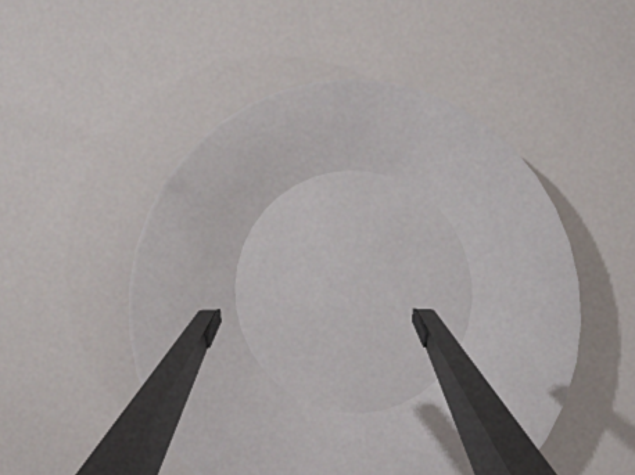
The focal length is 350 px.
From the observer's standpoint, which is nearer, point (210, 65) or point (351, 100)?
point (351, 100)

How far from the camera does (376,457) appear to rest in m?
0.20

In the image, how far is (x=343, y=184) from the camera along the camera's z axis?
0.22 meters

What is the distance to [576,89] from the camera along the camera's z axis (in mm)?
234

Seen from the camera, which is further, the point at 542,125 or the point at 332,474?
the point at 542,125

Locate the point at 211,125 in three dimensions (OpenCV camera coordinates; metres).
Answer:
(-0.070, -0.075, 0.226)

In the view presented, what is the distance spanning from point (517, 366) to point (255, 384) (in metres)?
0.15

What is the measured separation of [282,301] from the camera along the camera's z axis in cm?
21.1

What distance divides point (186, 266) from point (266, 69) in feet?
0.46

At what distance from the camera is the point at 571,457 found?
0.687 feet

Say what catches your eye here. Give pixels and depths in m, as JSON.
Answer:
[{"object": "plate", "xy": [336, 295], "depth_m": 0.212}]

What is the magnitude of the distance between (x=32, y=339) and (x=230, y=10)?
243mm

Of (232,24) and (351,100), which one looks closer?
(351,100)

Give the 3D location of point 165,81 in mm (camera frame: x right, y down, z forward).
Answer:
(-102, -106, 229)

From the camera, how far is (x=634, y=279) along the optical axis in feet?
0.72

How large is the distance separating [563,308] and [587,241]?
2.24 inches

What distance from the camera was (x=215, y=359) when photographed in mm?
202

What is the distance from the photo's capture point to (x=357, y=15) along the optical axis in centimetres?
23.7
